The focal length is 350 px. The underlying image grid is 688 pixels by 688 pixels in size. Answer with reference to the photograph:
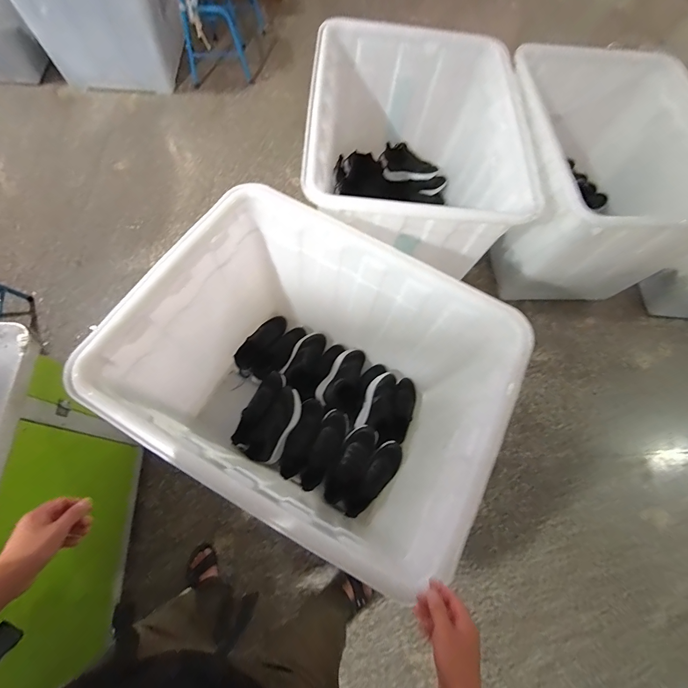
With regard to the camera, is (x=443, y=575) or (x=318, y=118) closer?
(x=443, y=575)

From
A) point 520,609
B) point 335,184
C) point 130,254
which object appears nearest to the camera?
point 520,609

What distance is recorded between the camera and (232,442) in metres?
1.280

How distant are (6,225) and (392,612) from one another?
236.9cm

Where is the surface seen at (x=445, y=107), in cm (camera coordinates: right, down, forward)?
(47.8, -111.4, 162.6)

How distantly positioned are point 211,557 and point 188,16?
2.700 meters

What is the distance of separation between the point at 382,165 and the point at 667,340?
161.4cm

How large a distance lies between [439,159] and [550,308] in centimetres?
94.6

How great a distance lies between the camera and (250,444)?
4.243ft

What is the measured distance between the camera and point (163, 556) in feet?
4.035

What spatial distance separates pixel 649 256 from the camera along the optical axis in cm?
134.2

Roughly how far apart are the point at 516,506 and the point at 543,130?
57.43 inches

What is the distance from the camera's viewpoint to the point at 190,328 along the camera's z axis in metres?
1.105

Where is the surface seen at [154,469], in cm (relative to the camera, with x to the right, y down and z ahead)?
(-72.0, 47.7, 131.0)

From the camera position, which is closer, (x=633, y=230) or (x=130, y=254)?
(x=633, y=230)

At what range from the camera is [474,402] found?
3.177 ft

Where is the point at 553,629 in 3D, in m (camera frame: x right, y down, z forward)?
(0.768, 1.050, 1.269)

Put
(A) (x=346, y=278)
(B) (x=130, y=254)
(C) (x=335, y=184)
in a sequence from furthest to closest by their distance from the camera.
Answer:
(C) (x=335, y=184)
(B) (x=130, y=254)
(A) (x=346, y=278)

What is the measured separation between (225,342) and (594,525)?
5.279 feet

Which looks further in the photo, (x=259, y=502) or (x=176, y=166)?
(x=176, y=166)

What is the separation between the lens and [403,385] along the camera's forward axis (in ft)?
4.851

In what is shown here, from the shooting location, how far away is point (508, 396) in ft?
2.711

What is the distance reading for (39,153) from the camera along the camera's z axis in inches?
70.05
